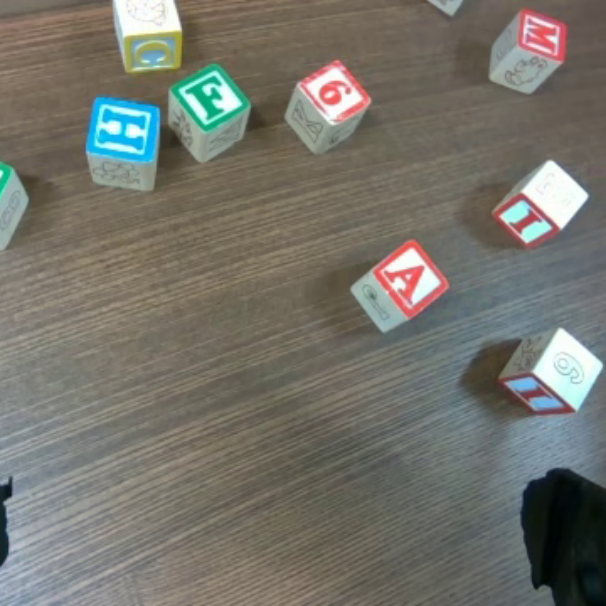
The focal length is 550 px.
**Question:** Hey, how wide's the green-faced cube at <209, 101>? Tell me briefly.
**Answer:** About 1.5 in across.

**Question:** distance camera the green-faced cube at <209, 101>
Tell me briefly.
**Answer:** I'd say 10.2 in.

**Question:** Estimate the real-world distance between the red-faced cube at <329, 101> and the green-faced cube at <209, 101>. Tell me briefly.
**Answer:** It's about 2.4 in.

